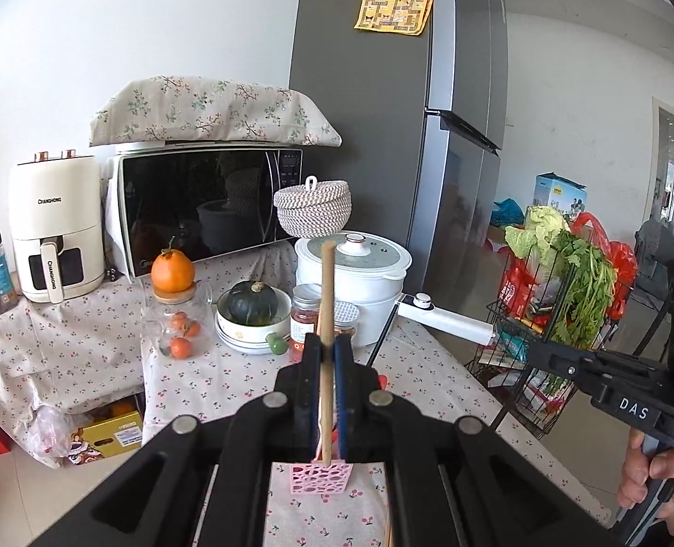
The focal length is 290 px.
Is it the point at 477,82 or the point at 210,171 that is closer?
the point at 210,171

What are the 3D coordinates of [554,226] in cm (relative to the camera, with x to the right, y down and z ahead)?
(39.6, -8.2, 41.5)

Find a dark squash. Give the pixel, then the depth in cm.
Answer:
(250, 312), 50.9 cm

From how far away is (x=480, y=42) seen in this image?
2.078 ft

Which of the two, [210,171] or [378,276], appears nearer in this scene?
[378,276]

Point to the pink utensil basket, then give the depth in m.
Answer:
[323, 478], 0.271 m

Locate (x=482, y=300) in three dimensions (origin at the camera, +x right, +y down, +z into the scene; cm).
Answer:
(85.5, 15.8, 155.3)

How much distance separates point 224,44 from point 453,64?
69.3 cm

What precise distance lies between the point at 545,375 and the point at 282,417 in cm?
65.2

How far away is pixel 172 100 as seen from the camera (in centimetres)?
39.4

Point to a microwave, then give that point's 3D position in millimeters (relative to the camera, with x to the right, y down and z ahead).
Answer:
[206,203], at (-275, -147, 559)

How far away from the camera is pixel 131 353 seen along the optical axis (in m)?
0.54

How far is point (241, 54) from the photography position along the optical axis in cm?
72.1

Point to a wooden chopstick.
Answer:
(326,302)

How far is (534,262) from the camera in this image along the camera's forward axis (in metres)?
0.49

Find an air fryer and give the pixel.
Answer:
(58, 236)

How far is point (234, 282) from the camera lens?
0.72m

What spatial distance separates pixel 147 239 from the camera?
47.8 centimetres

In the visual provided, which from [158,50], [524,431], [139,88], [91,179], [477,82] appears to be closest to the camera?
[139,88]

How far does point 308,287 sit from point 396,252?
8.36 inches

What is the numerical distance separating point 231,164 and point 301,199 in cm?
18.0

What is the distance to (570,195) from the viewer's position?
38.02 inches
